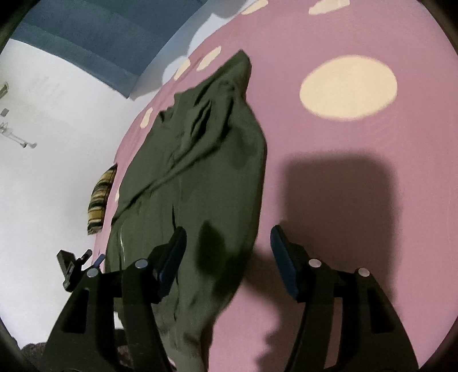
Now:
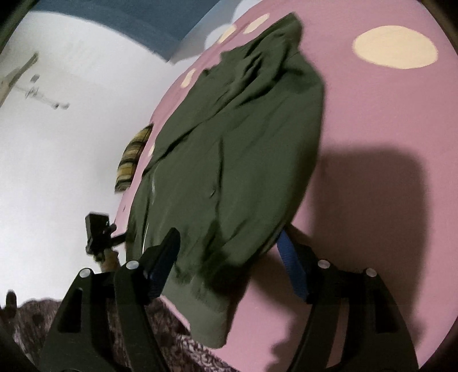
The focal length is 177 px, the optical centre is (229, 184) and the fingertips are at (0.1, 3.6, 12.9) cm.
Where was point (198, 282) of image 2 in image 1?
[173, 335]
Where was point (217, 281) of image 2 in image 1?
[189, 333]
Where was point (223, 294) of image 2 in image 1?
[194, 343]
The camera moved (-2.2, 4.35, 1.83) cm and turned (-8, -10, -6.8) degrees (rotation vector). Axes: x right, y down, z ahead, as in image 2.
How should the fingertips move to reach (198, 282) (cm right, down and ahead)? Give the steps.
Match in image 1: (173, 335)
Lens distortion: too large to triangulate
Depth by eye ≈ 14.0 cm
Right of the camera ≈ -2.8 cm
Down from the camera ≈ 8.8 cm
From the fingertips = (right, down, depth) - fingertips = (-2.8, 8.8, 14.0) - (0.1, 3.6, 12.9) = (-2.9, 5.2, 1.1) cm
Between the fingers? no
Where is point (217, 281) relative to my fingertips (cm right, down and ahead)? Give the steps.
Match in image 1: (189, 333)
Lens distortion: too large to triangulate
Depth by eye ≈ 12.7 cm
Right of the camera ≈ -0.9 cm
Down from the camera ≈ 7.8 cm
From the fingertips = (right, down, depth) - fingertips = (-0.9, 7.8, 12.7) - (0.1, 3.6, 12.9) = (-1.0, 4.2, -0.2) cm
Between the fingers? no
